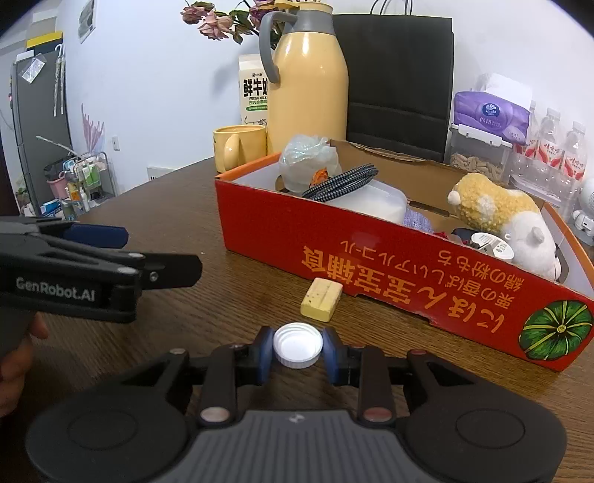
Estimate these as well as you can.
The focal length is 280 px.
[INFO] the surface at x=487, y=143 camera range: 33.1 centimeters
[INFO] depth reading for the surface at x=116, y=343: 16.3 centimeters
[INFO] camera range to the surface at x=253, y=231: 22.0 centimeters
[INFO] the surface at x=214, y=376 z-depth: 7.3 centimeters
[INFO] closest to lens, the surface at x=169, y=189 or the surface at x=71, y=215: the surface at x=169, y=189
